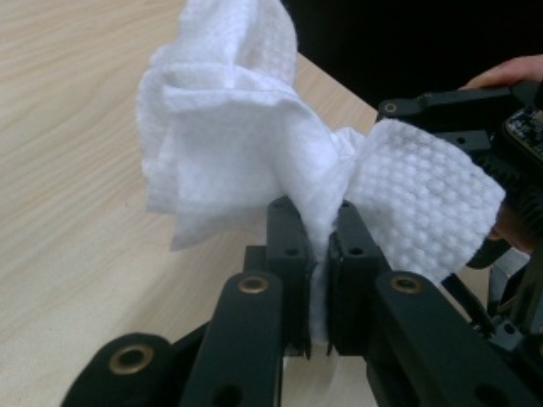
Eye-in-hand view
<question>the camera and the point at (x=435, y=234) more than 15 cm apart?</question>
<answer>No</answer>
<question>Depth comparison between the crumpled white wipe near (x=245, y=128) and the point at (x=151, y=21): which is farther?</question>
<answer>The point at (x=151, y=21)</answer>
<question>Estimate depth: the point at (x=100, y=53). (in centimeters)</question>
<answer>30.3 cm</answer>
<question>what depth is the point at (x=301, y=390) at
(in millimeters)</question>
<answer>217 mm</answer>
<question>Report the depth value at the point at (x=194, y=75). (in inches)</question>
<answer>4.2 in</answer>
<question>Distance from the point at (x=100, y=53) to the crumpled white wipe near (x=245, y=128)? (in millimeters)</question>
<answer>264 mm</answer>
